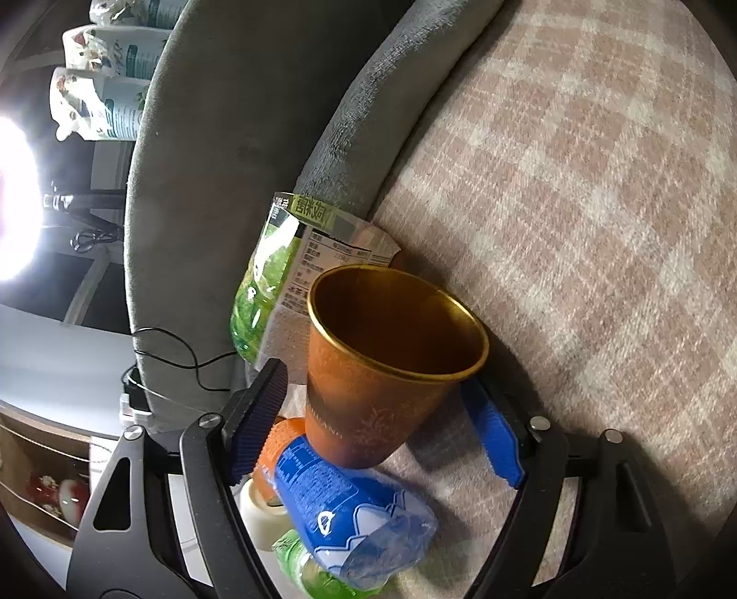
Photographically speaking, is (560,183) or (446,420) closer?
(560,183)

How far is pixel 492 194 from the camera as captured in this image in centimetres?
11.5

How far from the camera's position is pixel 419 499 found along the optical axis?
10.9 centimetres

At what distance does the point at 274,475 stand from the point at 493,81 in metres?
0.262

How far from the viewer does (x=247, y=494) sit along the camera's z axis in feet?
0.698

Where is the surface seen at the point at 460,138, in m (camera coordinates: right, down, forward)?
(0.049, -0.083, 0.133)

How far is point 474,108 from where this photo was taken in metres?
0.124

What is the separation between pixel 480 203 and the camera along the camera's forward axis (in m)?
0.120

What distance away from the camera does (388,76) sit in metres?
0.127

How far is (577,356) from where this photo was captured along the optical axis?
7.6cm

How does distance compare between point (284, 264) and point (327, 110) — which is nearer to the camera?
point (284, 264)

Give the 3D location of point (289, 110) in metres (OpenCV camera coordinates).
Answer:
(-0.059, -0.131, 0.169)

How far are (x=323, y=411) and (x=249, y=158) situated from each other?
18.3cm

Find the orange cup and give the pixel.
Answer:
(387, 364)

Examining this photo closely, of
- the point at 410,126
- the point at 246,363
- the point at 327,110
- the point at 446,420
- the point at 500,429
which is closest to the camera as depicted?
the point at 500,429

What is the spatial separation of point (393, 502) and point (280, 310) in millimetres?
103

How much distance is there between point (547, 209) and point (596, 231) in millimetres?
23

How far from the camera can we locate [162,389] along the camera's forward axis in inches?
11.94
